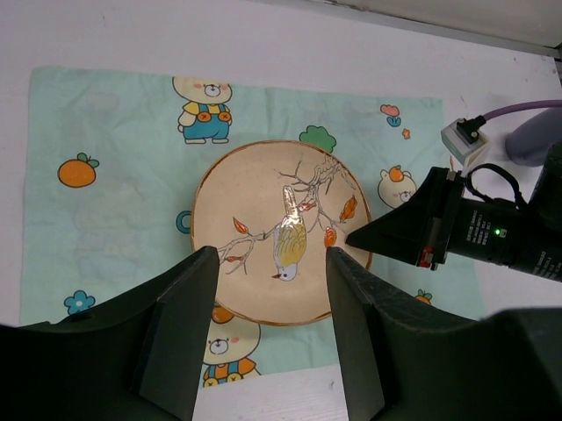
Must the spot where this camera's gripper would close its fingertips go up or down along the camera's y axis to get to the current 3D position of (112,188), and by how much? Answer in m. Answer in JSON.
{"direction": "up", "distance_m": 0.046}

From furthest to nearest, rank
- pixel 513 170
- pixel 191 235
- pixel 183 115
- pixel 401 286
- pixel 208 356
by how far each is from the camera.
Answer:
1. pixel 513 170
2. pixel 401 286
3. pixel 183 115
4. pixel 208 356
5. pixel 191 235

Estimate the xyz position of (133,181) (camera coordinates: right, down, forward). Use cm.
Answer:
(-16.5, -3.8, 37.7)

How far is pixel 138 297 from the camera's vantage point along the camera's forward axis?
0.09 m

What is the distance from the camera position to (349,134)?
0.48m

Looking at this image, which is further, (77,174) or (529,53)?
(529,53)

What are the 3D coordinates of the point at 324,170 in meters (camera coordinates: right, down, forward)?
(0.048, -0.052, 0.399)

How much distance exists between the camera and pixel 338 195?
398 millimetres

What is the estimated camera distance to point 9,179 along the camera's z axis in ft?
1.12

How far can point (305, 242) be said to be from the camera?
0.38m

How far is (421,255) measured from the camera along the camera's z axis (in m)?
0.33

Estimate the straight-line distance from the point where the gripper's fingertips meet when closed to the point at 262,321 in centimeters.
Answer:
21.0

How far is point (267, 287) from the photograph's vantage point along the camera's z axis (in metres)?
0.36

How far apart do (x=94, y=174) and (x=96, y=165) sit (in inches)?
0.40

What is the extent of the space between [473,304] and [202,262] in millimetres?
481

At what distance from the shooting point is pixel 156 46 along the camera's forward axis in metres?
0.42

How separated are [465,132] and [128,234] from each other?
36.2 cm

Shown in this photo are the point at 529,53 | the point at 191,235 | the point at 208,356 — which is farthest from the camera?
the point at 529,53

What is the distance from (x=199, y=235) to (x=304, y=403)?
22.3 centimetres

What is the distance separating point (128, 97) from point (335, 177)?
25.8 centimetres

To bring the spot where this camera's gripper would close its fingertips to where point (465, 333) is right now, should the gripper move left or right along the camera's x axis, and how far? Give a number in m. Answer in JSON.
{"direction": "right", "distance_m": 0.028}

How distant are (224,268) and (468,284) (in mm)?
356

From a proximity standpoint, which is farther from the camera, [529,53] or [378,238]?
[529,53]

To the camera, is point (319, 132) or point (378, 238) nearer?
point (378, 238)

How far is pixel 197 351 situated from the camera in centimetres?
11.7

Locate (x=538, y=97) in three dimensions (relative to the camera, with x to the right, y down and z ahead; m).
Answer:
(0.476, -0.219, 0.633)

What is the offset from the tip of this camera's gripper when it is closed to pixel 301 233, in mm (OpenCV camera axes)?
(26, 4, 235)
